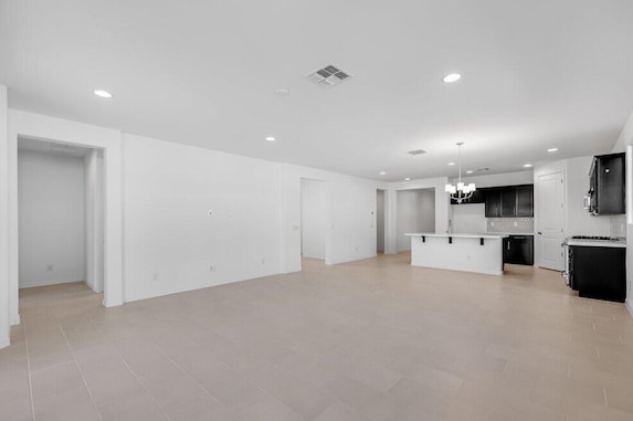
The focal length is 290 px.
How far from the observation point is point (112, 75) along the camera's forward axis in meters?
2.88

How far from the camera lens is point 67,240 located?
251 inches

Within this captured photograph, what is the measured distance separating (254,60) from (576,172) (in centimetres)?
821

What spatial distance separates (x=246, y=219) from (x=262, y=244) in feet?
2.47

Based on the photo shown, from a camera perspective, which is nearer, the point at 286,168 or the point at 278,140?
the point at 278,140

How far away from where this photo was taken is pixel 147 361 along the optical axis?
2735mm

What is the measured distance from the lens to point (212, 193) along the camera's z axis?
6.01 meters

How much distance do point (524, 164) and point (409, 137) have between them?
4819 millimetres

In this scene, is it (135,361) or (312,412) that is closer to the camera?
(312,412)

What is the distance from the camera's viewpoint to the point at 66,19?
2.07m

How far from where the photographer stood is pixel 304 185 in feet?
34.9

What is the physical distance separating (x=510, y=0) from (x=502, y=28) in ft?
0.97

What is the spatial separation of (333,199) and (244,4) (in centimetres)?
706

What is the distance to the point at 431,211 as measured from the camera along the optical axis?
12.2 meters

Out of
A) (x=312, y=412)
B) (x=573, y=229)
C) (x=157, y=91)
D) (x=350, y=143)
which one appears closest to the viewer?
(x=312, y=412)

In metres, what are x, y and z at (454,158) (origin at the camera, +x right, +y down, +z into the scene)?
(3.29, -1.23, 6.88)

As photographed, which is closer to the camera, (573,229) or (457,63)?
(457,63)

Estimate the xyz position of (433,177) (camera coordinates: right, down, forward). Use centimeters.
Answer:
(407, -114, 1001)

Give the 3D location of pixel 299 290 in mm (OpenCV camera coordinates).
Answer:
(-319, 1545, 5552)

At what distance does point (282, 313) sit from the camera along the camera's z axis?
416cm

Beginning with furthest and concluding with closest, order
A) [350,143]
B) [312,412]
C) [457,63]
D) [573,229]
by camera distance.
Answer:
[573,229]
[350,143]
[457,63]
[312,412]

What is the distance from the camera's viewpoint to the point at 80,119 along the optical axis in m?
4.19

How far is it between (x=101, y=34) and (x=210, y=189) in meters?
3.89
